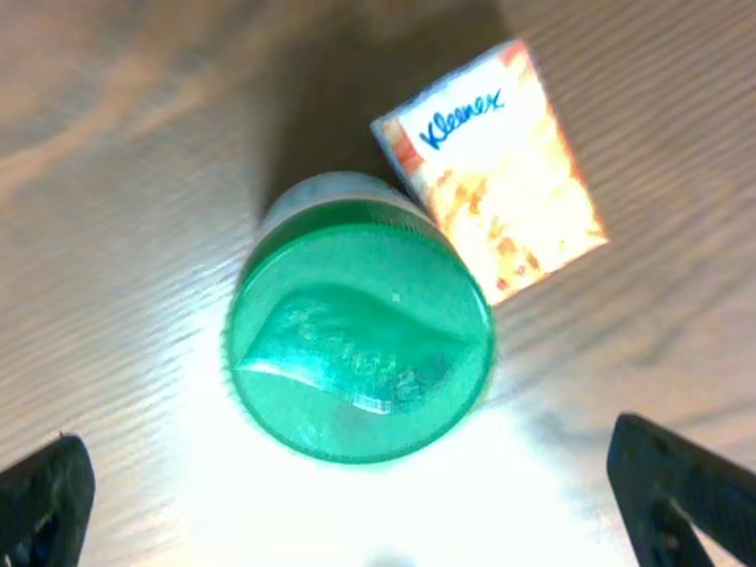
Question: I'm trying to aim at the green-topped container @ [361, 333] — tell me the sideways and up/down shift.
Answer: 0.5 centimeters right, then 1.2 centimeters up

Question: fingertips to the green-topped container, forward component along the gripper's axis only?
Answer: 2.9 centimeters

